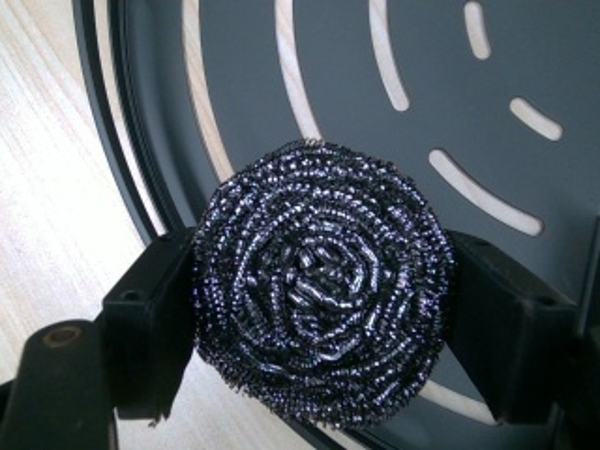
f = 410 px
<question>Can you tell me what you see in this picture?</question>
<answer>My black gripper is holding a round, shiny steel-wool scourer above a dark, slotted round object on a pale wooden surface.</answer>
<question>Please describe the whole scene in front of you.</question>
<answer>A coiled metal scourer sits between the two black jaws of my gripper. Behind it is a dark grey, round-edged piece with curved slots cut through it, lying on a light wood-grain surface that shows through the slots.</answer>
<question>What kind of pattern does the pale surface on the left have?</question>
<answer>light wood grain</answer>
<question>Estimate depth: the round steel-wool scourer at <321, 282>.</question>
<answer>About 7.8 centimetres.</answer>
